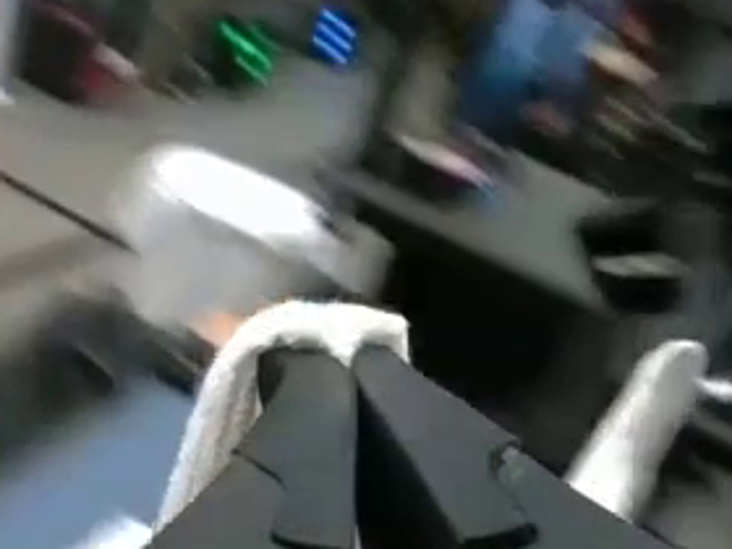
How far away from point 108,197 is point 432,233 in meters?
2.13

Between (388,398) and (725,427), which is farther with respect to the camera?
(725,427)

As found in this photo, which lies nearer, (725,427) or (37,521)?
(37,521)

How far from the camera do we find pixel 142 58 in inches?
169.91

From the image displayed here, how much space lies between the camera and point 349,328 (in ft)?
0.35

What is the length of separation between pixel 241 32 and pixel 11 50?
128.6 centimetres

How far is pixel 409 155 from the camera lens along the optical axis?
1.31m

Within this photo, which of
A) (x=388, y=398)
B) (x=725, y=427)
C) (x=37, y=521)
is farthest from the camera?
(x=725, y=427)

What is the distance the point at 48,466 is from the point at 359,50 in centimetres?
477.5

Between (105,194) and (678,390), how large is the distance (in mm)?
3000

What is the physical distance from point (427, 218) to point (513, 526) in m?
1.24

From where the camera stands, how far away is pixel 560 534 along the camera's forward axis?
6.3 centimetres

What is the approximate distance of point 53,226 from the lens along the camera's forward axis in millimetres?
2858

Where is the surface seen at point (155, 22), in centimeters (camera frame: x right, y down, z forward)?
(-110.5, -131.9, 428.6)

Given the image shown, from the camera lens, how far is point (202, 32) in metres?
4.48

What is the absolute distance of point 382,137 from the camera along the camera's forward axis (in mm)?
1301

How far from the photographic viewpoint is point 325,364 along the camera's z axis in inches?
3.79

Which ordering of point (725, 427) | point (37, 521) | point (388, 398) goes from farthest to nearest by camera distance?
point (725, 427), point (37, 521), point (388, 398)

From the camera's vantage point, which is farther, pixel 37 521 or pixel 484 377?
pixel 484 377

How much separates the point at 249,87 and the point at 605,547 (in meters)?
5.24

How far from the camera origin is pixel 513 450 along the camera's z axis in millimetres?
77

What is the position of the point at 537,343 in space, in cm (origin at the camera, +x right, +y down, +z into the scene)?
(23.2, 9.5, 121.8)

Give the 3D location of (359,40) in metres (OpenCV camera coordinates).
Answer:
(-0.056, -1.435, 5.181)
